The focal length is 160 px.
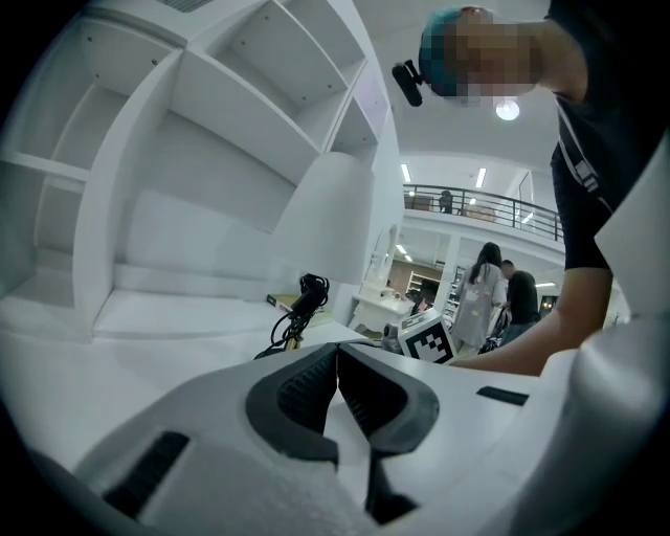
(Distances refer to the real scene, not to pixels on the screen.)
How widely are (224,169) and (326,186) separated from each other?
1.435 ft

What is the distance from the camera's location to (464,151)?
3172mm

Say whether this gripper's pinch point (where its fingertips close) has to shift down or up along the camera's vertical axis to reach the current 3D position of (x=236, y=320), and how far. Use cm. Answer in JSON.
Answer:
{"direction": "down", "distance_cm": 8.9}

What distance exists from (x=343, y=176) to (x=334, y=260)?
0.355ft

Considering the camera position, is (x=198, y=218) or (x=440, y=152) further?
(x=440, y=152)

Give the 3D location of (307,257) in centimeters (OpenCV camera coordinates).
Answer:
(-3.3, -1.2, 17.6)

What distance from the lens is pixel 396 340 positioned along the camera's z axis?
0.671ft

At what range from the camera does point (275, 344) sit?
0.221 m

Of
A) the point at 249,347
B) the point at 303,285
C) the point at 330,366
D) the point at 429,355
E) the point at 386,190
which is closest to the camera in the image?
the point at 330,366

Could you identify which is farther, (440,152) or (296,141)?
(440,152)

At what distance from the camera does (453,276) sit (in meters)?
3.139

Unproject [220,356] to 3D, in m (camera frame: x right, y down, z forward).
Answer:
(-0.216, 0.167, 0.235)

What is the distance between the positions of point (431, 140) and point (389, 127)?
4.019 metres

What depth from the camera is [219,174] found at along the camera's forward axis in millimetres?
377

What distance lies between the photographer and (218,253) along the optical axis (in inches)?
17.36

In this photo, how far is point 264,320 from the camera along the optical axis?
437 mm

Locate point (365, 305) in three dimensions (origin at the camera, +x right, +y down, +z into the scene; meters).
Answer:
(0.258, 0.330, 1.338)

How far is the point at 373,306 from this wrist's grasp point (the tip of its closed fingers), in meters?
1.263

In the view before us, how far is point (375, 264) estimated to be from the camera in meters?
1.548

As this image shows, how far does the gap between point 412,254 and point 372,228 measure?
4104 mm

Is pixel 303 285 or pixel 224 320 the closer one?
pixel 303 285

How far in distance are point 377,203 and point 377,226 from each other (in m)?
0.221

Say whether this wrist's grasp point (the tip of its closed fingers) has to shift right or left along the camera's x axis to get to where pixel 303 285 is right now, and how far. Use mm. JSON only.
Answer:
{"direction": "left", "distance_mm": 57}

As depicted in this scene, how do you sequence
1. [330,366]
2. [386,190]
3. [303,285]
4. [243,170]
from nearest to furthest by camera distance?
[330,366], [303,285], [243,170], [386,190]

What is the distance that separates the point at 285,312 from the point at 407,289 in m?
5.142

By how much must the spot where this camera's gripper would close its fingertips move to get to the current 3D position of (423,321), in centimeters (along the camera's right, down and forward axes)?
(10.4, 1.7, 7.2)

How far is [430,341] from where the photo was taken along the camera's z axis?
6.48 inches
